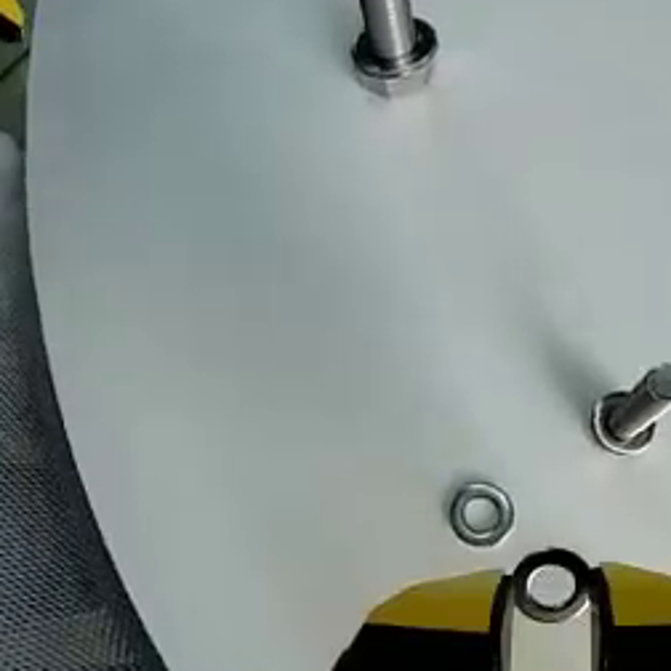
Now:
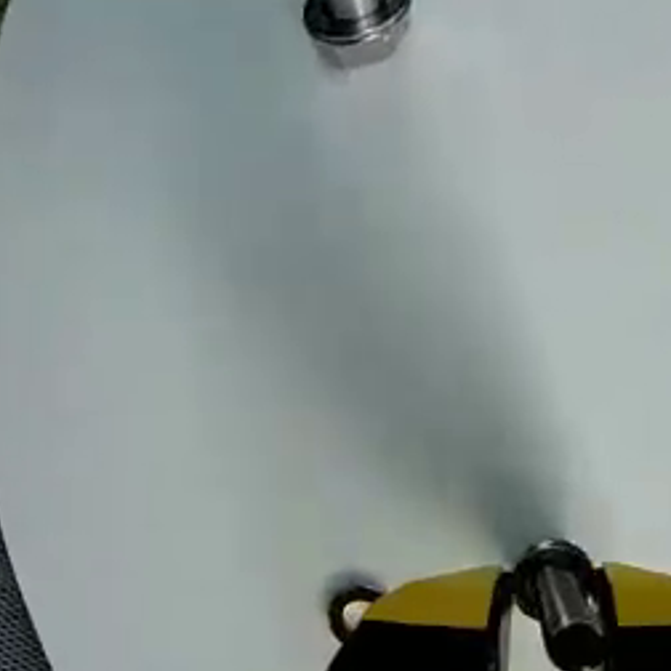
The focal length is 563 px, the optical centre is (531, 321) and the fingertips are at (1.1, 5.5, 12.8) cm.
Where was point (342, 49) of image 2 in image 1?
[387, 81]
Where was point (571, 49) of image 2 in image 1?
[565, 71]
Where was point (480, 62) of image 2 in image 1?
[497, 88]
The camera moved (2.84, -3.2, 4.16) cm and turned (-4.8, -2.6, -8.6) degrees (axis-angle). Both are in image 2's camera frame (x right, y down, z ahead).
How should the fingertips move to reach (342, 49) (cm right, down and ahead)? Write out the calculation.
Same point in image 1: (387, 81)
Lens distortion: too large to triangulate
Depth ~ 15.9 cm
Right of the camera ~ -6.1 cm
Down from the camera ~ -8.8 cm
From the fingertips = (right, down, depth) - fingertips = (-6.1, -8.8, 15.9) - (1.1, 5.5, 12.8) = (-7.2, -14.3, 3.1) cm
Between the fingers? no
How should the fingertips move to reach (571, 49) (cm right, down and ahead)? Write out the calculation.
Same point in image 1: (565, 71)
Lens distortion: too large to triangulate
Depth ~ 17.4 cm
Right of the camera ~ 1.3 cm
Down from the camera ~ -9.2 cm
From the fingertips = (right, down, depth) - fingertips = (1.3, -9.2, 17.4) - (1.1, 5.5, 12.8) = (0.2, -14.7, 4.6) cm
Between the fingers? no
